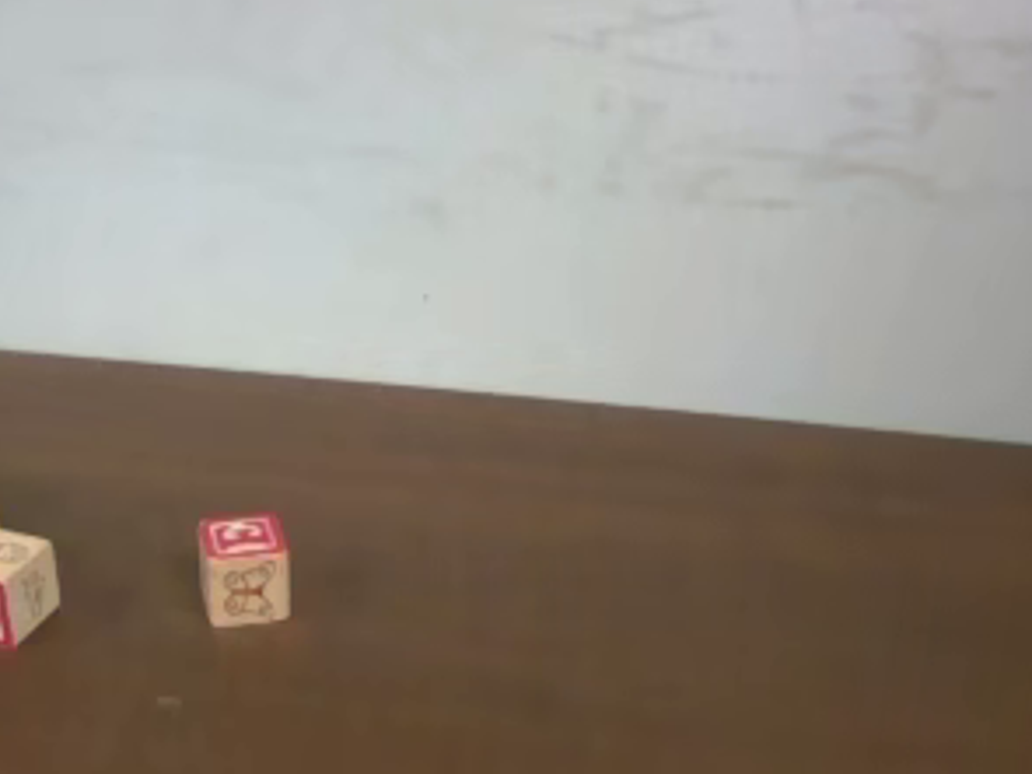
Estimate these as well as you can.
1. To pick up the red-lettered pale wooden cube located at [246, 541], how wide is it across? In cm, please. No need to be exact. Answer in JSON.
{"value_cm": 3}
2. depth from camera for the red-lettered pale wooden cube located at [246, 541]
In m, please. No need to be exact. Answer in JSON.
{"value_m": 0.42}
